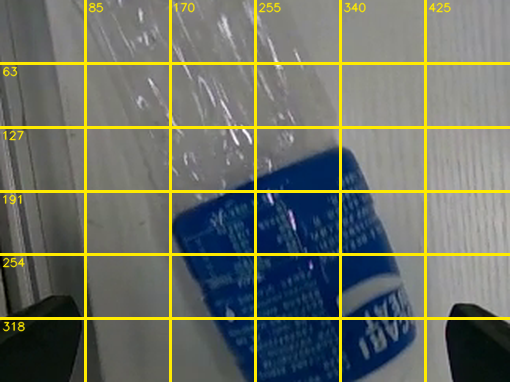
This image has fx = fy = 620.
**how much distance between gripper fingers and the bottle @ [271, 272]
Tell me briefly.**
1.3 inches away.

